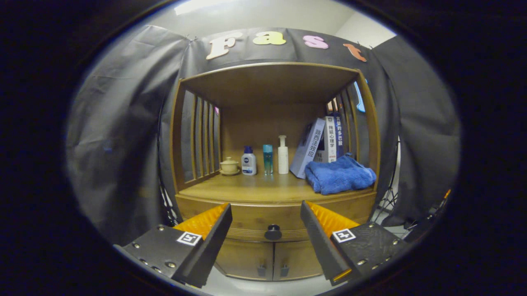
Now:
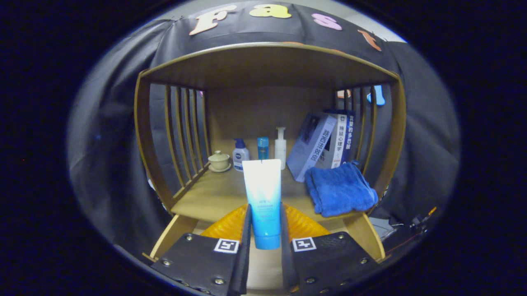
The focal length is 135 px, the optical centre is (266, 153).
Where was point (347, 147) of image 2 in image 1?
[339, 143]
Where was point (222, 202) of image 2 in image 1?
[228, 190]
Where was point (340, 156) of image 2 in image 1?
[335, 152]
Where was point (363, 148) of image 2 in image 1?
[353, 140]
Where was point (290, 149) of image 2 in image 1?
[293, 156]
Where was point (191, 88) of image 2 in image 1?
[211, 103]
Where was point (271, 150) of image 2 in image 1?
[275, 156]
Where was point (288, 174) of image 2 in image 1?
[291, 175]
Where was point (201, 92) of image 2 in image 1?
[217, 109]
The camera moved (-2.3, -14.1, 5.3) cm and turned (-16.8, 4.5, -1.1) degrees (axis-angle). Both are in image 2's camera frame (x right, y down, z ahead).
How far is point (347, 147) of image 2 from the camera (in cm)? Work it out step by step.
In image 1: (339, 143)
Lens distortion: too large to triangulate
Depth by eye ≈ 37.5 cm
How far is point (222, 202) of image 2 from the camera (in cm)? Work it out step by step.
In image 1: (228, 190)
Lens distortion: too large to triangulate
Depth by eye ≈ 32.4 cm
